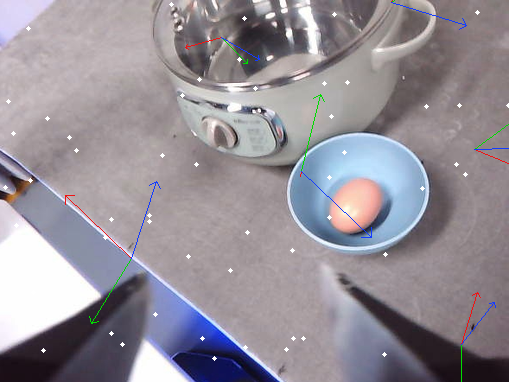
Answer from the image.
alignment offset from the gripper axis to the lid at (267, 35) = 37 millimetres to the right, 95 millimetres up.
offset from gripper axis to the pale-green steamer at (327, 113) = 83 millimetres to the right, 22 millimetres up.
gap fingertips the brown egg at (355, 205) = 249 millimetres.
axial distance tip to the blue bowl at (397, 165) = 240 millimetres.
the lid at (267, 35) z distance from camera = 498 millimetres.
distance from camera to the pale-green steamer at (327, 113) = 361 millimetres.
